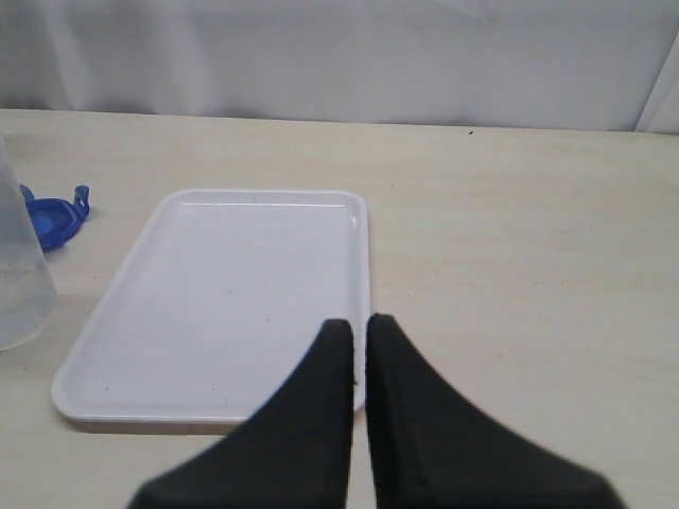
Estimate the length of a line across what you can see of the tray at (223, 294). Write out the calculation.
Actual span ≈ 19.9 cm
Edge pixels: (99, 305), (369, 308)
Apparent span = √((369 − 99)² + (308 − 305)²) = 270 px
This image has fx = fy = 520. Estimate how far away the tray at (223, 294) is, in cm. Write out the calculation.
Depth = focal length × actual span / apparent span = 520 × 19.9 / 270 = 38.3 cm
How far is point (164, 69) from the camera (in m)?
0.712
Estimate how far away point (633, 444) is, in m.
0.309
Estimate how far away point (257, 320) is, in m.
0.392
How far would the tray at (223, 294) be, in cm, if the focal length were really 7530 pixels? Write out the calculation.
Depth = focal length × actual span / apparent span = 7530 × 19.9 / 270 = 555.0 cm
